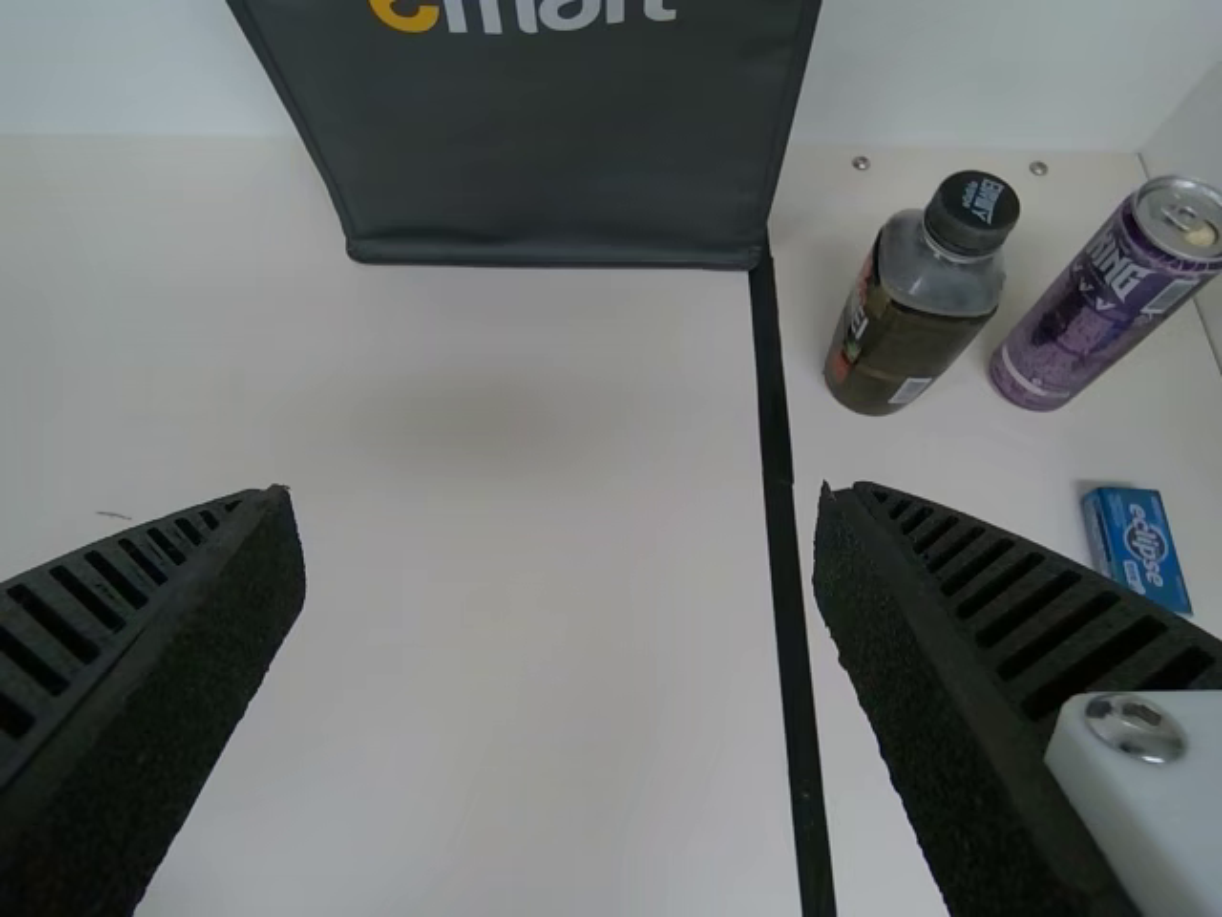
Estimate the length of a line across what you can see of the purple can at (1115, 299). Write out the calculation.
Physical size ≈ 5.8 cm
Edges: (1077, 254), (1146, 335)
Size in pixels = √((1146 - 1077)² + (335 - 254)²) = 106 px
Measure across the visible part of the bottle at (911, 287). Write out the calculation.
Physical size ≈ 6.9 cm
Edges: (864, 266), (986, 321)
Size in pixels = √((986 - 864)² + (321 - 266)²) = 134 px
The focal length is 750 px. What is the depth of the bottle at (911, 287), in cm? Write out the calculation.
Distance from the camera = focal length · physical size / size in pixels = 750 · 6.9 / 134 = 38.6 cm
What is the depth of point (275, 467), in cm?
47.3
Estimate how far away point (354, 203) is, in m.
0.49
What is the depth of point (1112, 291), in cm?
39.4
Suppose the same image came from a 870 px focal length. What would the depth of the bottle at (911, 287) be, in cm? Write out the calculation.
Distance from the camera = focal length · physical size / size in pixels = 870 · 6.9 / 134 = 44.8 cm
